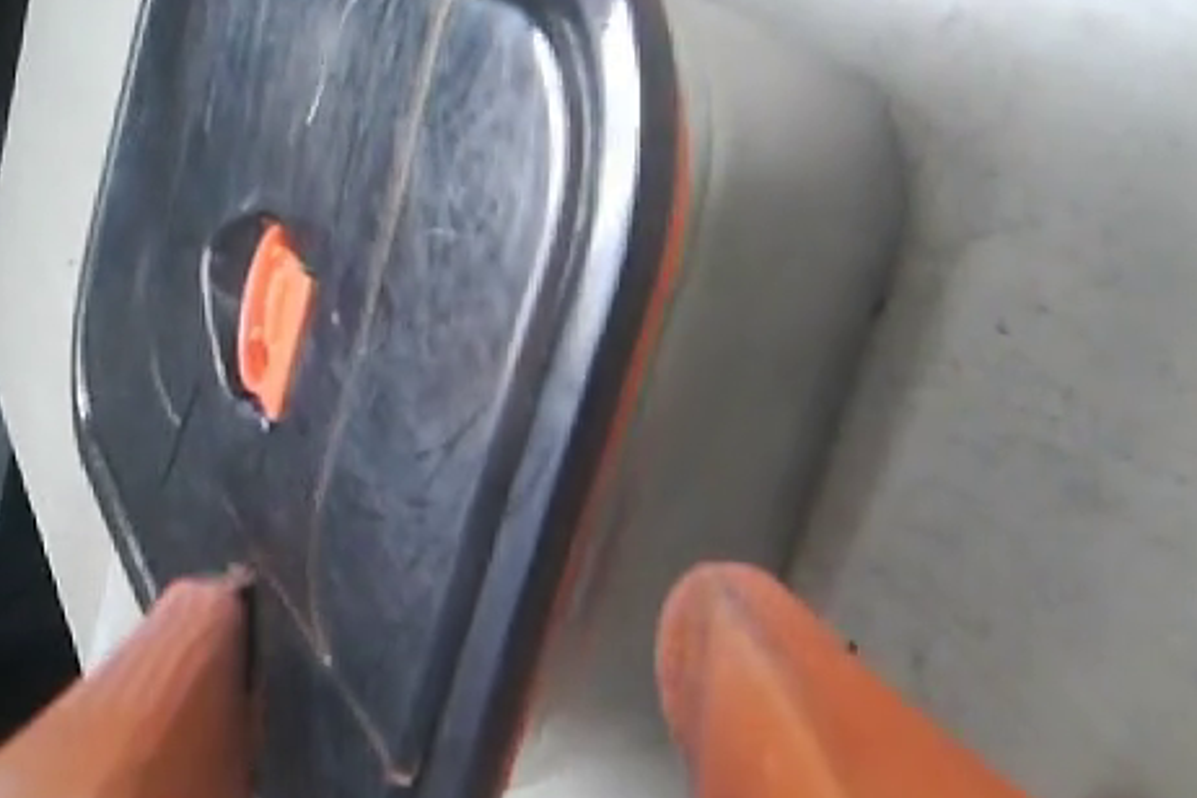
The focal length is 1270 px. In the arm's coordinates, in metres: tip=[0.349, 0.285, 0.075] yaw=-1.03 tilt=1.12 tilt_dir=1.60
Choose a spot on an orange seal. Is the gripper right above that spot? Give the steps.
Orange seal: at (661, 273)
Where the gripper would land: (1092, 618)
Gap right in the image ≈ -0.006 m
Gap up in the image ≈ 0.040 m
Image right, in the arm's axes = (cos(yaw), sin(yaw)) = (cos(-1.03), sin(-1.03)) = (0.515, -0.857)
Image up, in the arm's axes = (-sin(yaw), cos(yaw)) = (0.857, 0.515)
Move = gap right × image right + gap up × image up = -0.006 × (0.515, -0.857) + 0.040 × (0.857, 0.515) = (0.031, 0.026) m
Goal = tip + move = (0.349, 0.285) + (0.031, 0.026) = (0.380, 0.311) m
Length of the move = √(0.031² + 0.026²) = 0.040 m
Lined up (within 0.02 m)? 0.040 ≥ 0.02, so no
